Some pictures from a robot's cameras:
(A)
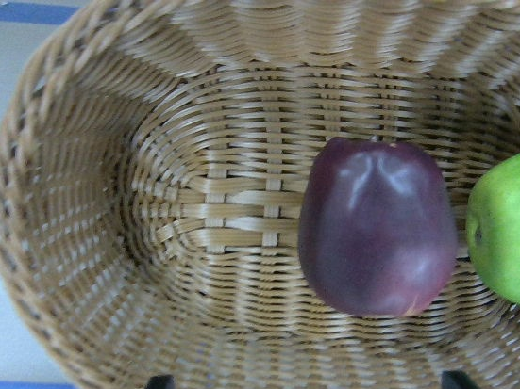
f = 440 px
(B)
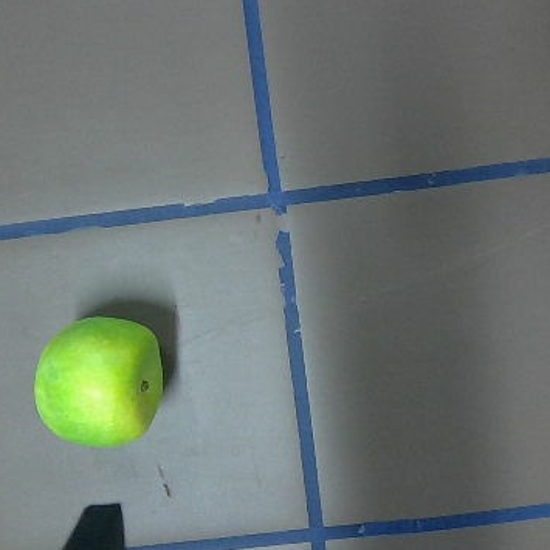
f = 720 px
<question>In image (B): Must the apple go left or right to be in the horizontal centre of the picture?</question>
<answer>right</answer>
